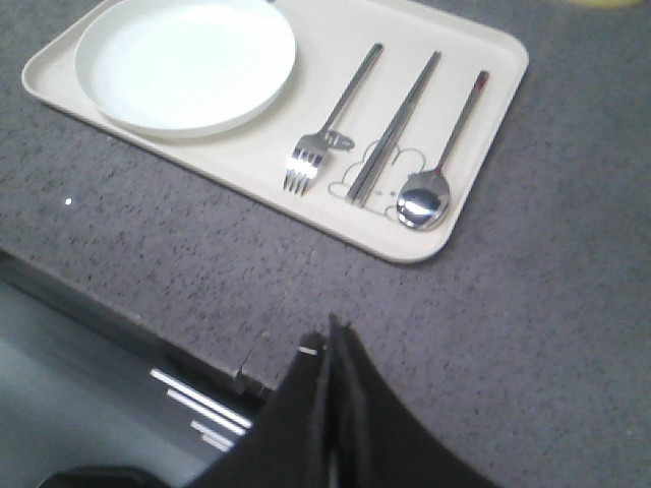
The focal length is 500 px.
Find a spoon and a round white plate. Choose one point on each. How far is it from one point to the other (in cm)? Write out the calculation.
Spoon: pixel (423, 197), depth ≈ 36.5 cm
Round white plate: pixel (173, 68), depth ≈ 43.6 cm
Gap in the image plane ≈ 23.4 cm
Depth gap = 43.6 − 36.5 = 7.1 cm
Straight-line distance = √(gap in the image plane² + depth gap²) = √(23.4² + 7.1²) = 24.5 cm
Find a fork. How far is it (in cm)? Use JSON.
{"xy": [308, 155], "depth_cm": 38.1}
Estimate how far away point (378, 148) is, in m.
0.400
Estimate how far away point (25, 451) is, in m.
0.921
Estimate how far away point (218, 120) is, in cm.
38.4
